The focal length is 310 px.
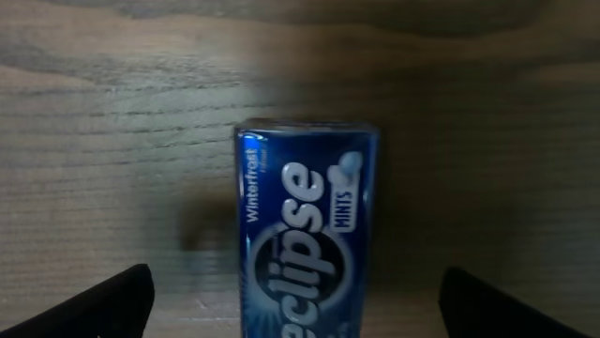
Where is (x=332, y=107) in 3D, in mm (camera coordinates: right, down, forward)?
(11, -20, 97)

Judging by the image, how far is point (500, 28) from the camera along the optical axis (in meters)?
0.093

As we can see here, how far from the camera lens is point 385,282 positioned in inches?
4.44

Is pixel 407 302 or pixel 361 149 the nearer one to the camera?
pixel 361 149

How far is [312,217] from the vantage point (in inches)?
3.19

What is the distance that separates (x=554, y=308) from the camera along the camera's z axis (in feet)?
0.387

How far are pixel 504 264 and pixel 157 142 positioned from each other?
0.427ft

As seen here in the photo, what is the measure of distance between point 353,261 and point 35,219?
0.107 meters

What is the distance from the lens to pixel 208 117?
3.86 inches

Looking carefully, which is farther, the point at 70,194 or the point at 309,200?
the point at 70,194

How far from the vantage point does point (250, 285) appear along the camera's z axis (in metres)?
0.087

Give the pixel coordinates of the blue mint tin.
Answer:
(305,236)

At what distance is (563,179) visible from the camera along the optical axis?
0.348 ft

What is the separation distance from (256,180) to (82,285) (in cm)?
8.4

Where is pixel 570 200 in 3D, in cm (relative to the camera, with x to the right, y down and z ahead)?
(9.7, 1.0, 10.8)

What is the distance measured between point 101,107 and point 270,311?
81 millimetres

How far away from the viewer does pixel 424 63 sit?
9.5 centimetres

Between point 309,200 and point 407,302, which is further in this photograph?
point 407,302
